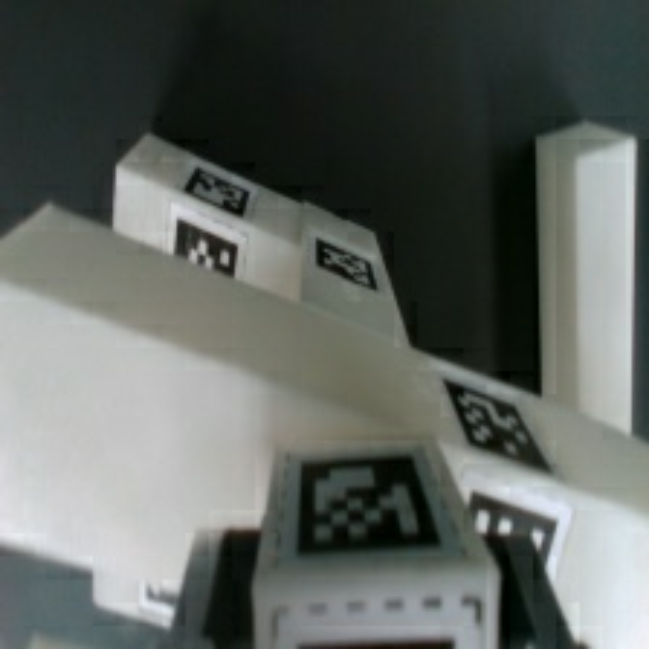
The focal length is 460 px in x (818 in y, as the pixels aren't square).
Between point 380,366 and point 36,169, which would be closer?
point 380,366

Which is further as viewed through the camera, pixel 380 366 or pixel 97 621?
pixel 97 621

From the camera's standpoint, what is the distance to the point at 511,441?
92 mm

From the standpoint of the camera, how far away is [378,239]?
186 millimetres

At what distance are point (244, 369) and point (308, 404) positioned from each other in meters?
0.01

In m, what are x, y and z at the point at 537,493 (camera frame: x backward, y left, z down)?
(-0.088, -0.040, 0.019)

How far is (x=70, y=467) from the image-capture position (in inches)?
3.45

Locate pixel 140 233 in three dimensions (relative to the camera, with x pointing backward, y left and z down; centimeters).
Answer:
(-14.6, 6.0, -1.5)

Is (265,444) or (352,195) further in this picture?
(352,195)

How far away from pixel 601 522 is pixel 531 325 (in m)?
0.11

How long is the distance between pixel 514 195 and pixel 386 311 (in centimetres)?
8.6

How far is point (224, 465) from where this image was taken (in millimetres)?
90

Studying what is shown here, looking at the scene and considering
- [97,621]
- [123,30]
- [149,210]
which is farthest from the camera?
[97,621]

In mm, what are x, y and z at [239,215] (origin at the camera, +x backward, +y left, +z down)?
(-150, 30, -19)

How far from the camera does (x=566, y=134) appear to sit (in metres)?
0.17

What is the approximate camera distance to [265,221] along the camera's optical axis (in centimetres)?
15.4

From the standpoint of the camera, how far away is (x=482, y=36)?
0.571ft

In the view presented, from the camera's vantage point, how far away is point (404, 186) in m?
0.18

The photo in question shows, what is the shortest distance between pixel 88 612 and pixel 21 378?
0.512 ft

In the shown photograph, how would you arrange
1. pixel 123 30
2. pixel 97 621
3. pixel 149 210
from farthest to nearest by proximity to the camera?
pixel 97 621
pixel 123 30
pixel 149 210

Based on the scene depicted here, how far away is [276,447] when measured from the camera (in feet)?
0.29

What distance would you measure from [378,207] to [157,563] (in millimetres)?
119

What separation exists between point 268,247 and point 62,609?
149 millimetres
